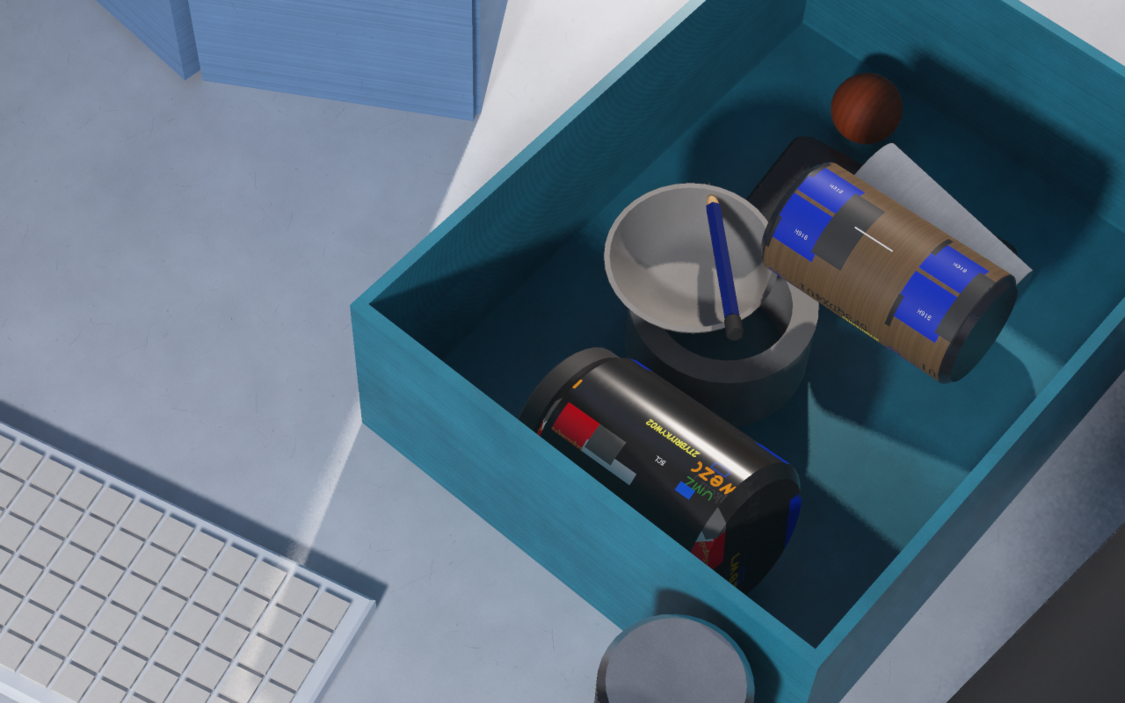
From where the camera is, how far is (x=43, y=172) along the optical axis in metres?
1.28

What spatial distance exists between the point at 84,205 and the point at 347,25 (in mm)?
188

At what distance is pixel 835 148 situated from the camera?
1301 millimetres

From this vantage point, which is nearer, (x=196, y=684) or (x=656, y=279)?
(x=196, y=684)

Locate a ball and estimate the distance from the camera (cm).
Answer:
[867,108], 127.0 cm

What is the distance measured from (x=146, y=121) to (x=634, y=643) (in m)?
0.49

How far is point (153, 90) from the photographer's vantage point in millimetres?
1314

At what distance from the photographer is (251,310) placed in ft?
4.04

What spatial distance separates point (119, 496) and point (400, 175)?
0.27 m

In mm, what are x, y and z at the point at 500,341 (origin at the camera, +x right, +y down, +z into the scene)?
(-35, -6, 1222)

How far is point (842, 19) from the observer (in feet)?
4.34

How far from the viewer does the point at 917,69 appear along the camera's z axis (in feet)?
4.28

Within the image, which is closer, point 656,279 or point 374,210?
point 656,279

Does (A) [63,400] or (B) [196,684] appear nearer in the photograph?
(B) [196,684]

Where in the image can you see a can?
(888, 271)

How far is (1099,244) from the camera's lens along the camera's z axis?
1.27 metres

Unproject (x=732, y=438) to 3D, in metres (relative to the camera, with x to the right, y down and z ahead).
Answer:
(0.086, 0.044, 1.081)

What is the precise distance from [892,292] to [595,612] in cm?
23.1

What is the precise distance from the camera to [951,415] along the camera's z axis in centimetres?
120.4
